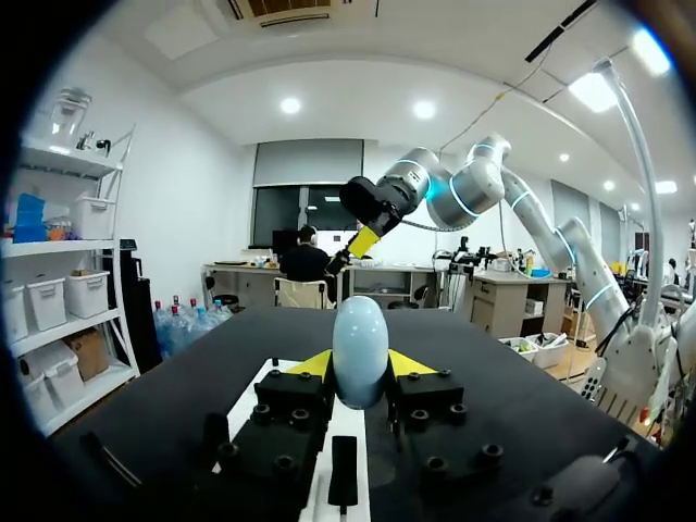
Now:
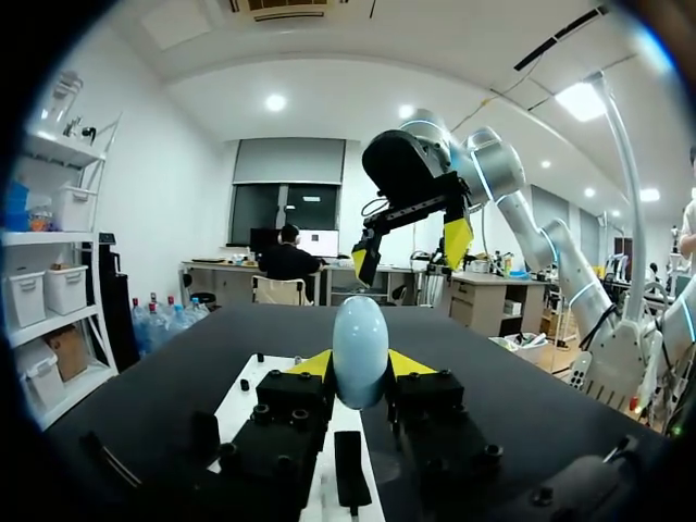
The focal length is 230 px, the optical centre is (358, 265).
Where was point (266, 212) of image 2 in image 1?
[288, 214]
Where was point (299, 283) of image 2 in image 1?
[321, 284]
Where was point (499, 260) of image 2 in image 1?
[521, 258]
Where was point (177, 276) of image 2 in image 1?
[200, 279]
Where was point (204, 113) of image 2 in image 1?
[220, 119]
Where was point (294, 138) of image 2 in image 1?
[312, 140]
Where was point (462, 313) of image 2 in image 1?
[483, 313]
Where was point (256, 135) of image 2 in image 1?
[273, 138]
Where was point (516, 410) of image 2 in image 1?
[519, 421]
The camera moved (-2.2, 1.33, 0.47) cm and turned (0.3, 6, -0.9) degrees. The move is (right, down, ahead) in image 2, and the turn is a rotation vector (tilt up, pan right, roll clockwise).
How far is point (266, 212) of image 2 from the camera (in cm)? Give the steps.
Same point in image 1: (288, 214)
Lens distortion: too large to triangulate
Estimated depth ≈ 284.3 cm
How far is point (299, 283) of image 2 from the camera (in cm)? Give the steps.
Same point in image 1: (321, 284)
Lens distortion: small
With the camera's turn undone = (321, 284) rotated by (-0.3, -6, 0.9) degrees = (295, 285)
Shift in x = 295 - 299 = -4 px, too small to triangulate
Estimated depth ≈ 169.1 cm
